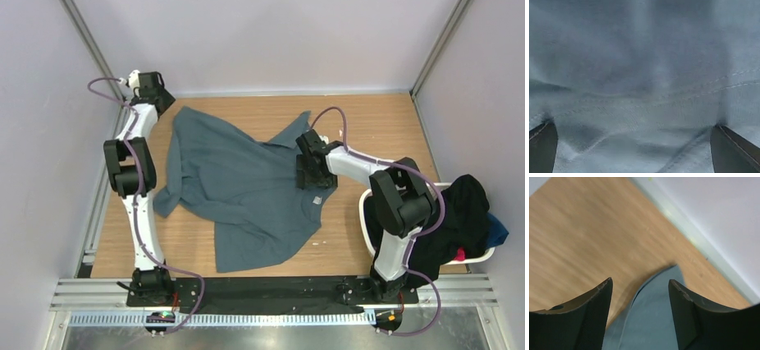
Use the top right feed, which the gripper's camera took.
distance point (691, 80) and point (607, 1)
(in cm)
roughly 4.6 centimetres

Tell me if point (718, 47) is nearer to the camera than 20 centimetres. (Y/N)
Y.

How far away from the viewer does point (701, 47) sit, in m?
Its depth is about 0.133 metres.

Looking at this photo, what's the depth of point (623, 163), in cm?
Point (623, 163) sits about 16.0 centimetres away.

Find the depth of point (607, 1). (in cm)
12.5 centimetres or so.

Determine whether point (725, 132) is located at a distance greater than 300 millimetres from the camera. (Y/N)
N.

